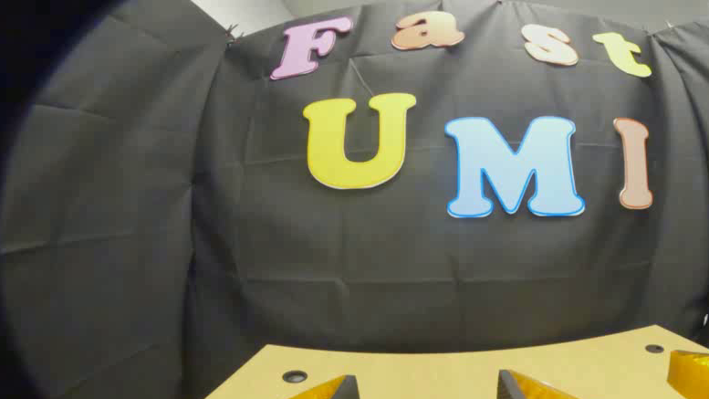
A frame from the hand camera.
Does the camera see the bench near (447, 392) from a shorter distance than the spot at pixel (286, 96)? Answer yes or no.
Yes
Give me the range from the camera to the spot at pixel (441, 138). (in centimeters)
85.6
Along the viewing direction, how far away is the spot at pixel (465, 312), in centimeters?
72.0
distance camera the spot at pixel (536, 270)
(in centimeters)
68.9
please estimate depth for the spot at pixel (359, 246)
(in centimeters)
84.6
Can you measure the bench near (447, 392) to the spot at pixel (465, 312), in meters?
0.337
